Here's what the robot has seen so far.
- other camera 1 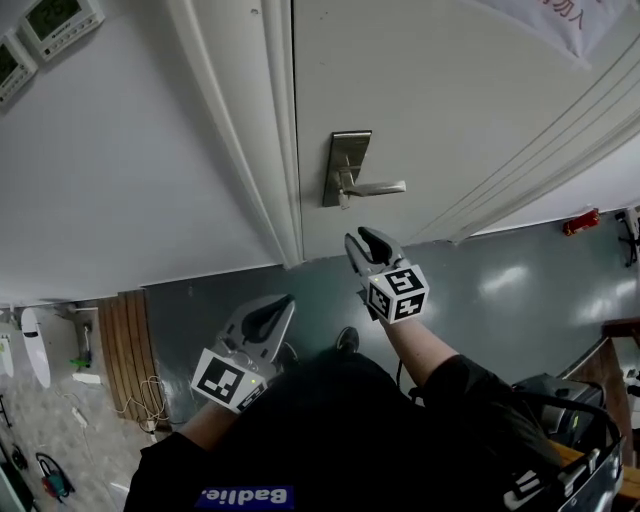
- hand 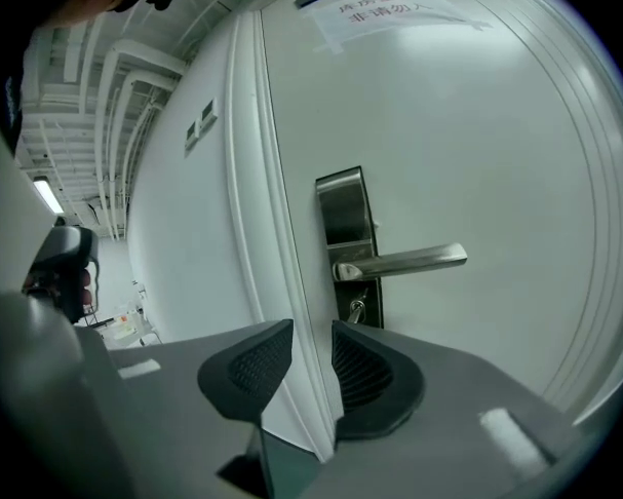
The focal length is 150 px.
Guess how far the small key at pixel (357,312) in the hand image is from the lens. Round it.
22 centimetres.
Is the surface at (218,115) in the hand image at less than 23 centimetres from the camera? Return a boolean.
False
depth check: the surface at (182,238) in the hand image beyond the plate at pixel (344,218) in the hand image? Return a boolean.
True
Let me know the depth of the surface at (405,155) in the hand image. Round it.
16 centimetres.
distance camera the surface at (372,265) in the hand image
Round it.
15 centimetres.
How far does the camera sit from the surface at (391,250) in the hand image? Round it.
19 centimetres.
